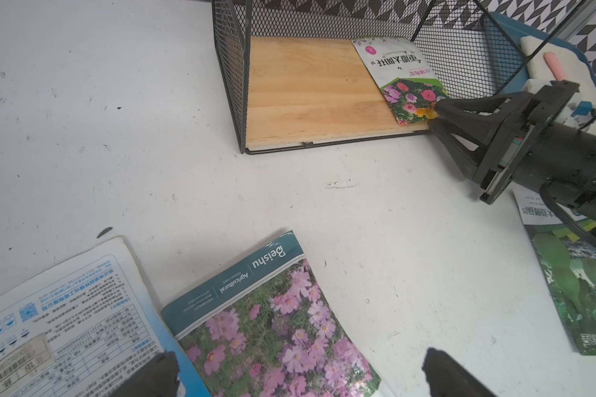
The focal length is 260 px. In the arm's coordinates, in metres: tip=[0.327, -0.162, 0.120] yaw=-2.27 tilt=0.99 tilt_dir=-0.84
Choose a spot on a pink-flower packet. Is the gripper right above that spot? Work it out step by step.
Pink-flower packet: at (278, 335)
Where the gripper would land: (256, 358)
Offset right in the image ≈ 0.015 m
Offset up in the image ≈ 0.014 m
Image right, in the arm's axes = (cos(yaw), sin(yaw)) = (cos(-2.27), sin(-2.27)) = (-0.644, -0.765)
Image up, in the arm's axes = (-sin(yaw), cos(yaw)) = (0.765, -0.644)
Move = offset right * image right + offset up * image up = 0.015 * (-0.644, -0.765) + 0.014 * (0.765, -0.644) = (0.001, -0.020) m
New position = tip + move = (0.327, -0.162) + (0.001, -0.020) = (0.328, -0.182) m
Length of the move = sqrt(0.001^2 + (-0.020)^2) = 0.02002 m
Lined up (within 0.02 m)? 0.02002 >= 0.02, so no
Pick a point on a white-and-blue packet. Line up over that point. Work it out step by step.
White-and-blue packet: at (59, 331)
Where the gripper would land: (256, 358)
Offset right in the image ≈ -0.127 m
Offset up in the image ≈ 0.014 m
Image right, in the arm's axes = (cos(yaw), sin(yaw)) = (cos(-2.27), sin(-2.27)) = (-0.644, -0.765)
Image up, in the arm's axes = (-sin(yaw), cos(yaw)) = (0.765, -0.644)
Move = offset right * image right + offset up * image up = -0.127 * (-0.644, -0.765) + 0.014 * (0.765, -0.644) = (0.092, 0.088) m
New position = tip + move = (0.327, -0.162) + (0.092, 0.088) = (0.419, -0.074) m
Length of the move = sqrt(0.092^2 + 0.088^2) = 0.127 m
Lined up to begin with (within 0.02 m)? 0.127 >= 0.02, so no
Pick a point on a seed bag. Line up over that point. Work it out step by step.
Seed bag: at (397, 76)
Where the gripper would land: (256, 358)
Offset right in the image ≈ 0.174 m
Offset up in the image ≈ 0.315 m
Image right, in the arm's axes = (cos(yaw), sin(yaw)) = (cos(-2.27), sin(-2.27)) = (-0.644, -0.765)
Image up, in the arm's axes = (-sin(yaw), cos(yaw)) = (0.765, -0.644)
Move = offset right * image right + offset up * image up = 0.174 * (-0.644, -0.765) + 0.315 * (0.765, -0.644) = (0.129, -0.336) m
New position = tip + move = (0.327, -0.162) + (0.129, -0.336) = (0.456, -0.498) m
Length of the move = sqrt(0.129^2 + (-0.336)^2) = 0.360 m
Lined up to begin with (within 0.02 m)? 0.360 >= 0.02, so no
